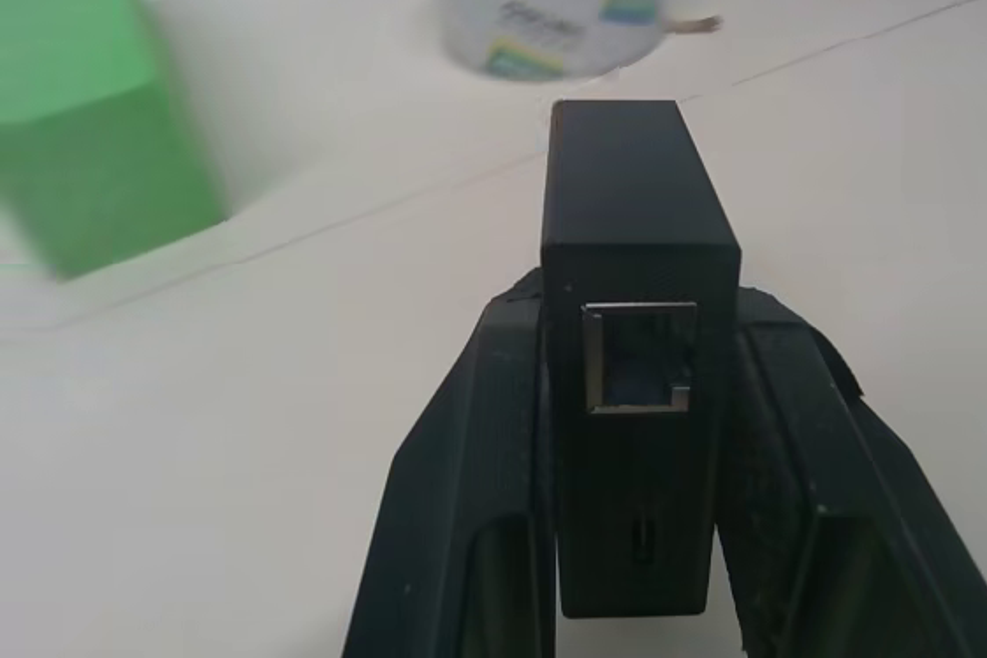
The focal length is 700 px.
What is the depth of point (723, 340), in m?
0.071
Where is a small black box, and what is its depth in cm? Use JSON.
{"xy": [637, 324], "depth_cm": 7.0}
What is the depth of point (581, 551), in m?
0.081
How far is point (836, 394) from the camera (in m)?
0.067
